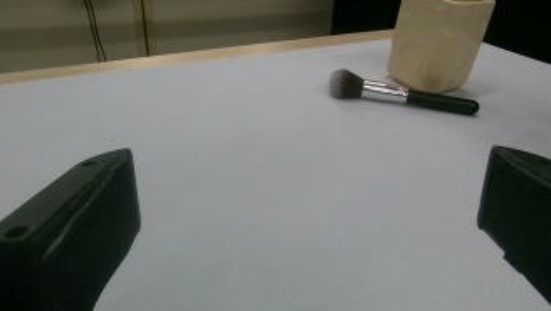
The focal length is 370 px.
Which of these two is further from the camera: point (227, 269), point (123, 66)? point (123, 66)
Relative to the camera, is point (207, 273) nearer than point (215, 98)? yep
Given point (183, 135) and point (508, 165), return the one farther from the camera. point (183, 135)
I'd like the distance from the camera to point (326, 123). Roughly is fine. approx. 36cm
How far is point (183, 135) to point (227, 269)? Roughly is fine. approx. 15cm
